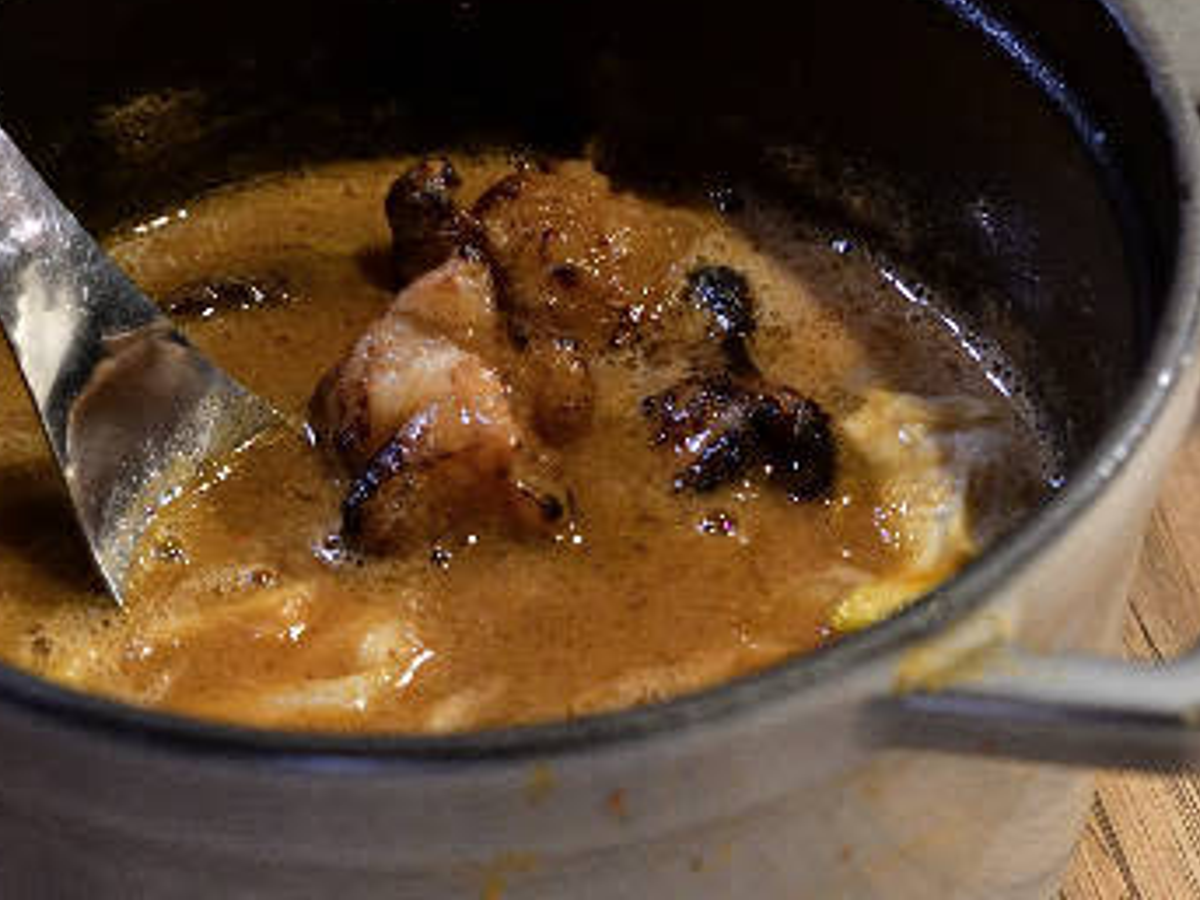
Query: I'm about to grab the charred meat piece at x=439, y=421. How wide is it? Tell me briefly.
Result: That'd be about 2.4 cm.
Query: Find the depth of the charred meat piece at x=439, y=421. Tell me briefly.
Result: I'd say 38.1 cm.
